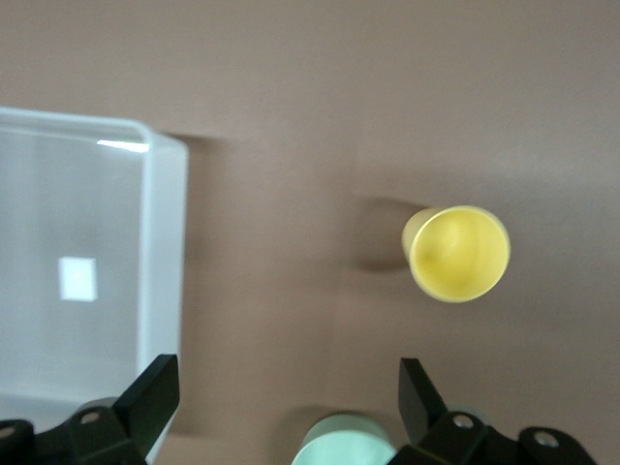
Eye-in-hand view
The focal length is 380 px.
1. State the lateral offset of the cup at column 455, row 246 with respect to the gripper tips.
0.151 metres right
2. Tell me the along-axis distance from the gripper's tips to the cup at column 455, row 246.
approx. 0.210 metres
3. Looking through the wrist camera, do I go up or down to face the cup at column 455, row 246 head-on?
up
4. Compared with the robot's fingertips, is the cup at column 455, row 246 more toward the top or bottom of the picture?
top
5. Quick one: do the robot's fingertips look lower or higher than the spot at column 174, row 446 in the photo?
higher
